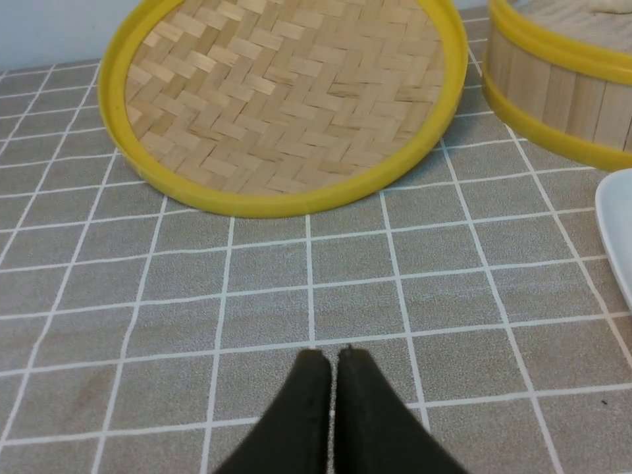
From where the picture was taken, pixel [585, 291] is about 30.4 cm away.
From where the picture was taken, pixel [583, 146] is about 37.5 cm away.
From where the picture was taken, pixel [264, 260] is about 34.9 cm away.
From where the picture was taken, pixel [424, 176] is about 39.2 cm away.
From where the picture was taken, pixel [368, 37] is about 46.6 cm away.
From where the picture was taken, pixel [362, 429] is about 8.4 cm away.
